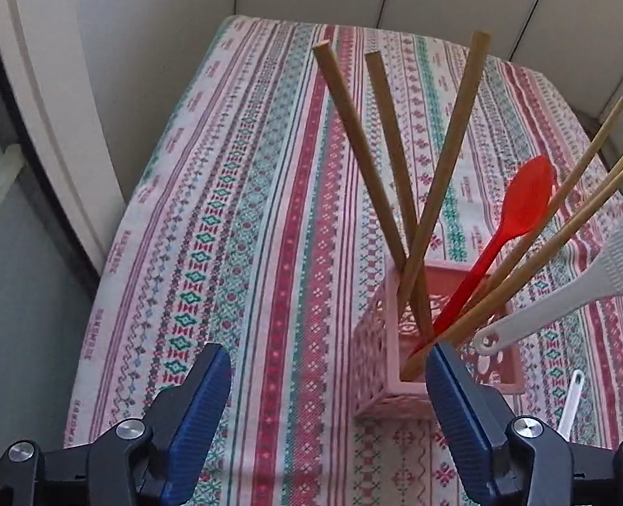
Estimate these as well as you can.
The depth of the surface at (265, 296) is 30.1 cm.
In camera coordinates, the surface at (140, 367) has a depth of 25.5 cm.
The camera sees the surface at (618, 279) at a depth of 14.4 cm.
